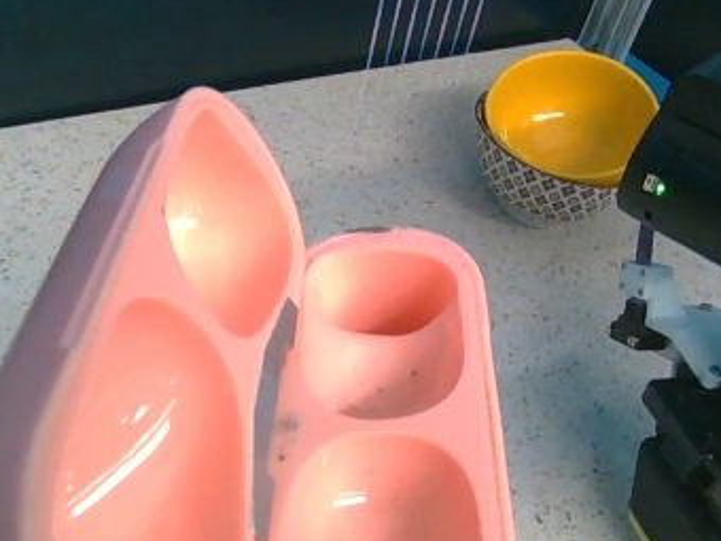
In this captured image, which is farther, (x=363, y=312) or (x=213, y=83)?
(x=213, y=83)

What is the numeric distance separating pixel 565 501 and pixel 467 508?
0.364m

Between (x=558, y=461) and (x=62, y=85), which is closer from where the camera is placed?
(x=558, y=461)

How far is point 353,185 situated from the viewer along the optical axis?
1.836 feet

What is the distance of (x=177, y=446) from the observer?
60 millimetres

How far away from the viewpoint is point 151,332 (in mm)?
60

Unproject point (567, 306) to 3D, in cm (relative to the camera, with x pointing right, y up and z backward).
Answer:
(12.9, -2.3, -51.2)

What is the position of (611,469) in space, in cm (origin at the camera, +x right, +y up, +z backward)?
(13.1, -10.4, -42.4)

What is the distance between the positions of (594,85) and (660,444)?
28.8 centimetres

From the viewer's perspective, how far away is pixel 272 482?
65mm

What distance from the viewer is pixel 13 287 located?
1.433 ft

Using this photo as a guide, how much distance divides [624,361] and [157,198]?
18.04 inches

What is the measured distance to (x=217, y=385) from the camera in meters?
0.064

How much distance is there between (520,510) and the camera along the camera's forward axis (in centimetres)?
39.5

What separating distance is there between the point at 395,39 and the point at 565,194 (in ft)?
0.820

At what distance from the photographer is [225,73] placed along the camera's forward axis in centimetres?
61.3

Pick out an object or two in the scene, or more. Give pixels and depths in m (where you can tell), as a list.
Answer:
- yellow bowl [554,160]
- open pink charging case [370,520]: 0.067 m

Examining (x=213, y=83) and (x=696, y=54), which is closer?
(x=213, y=83)
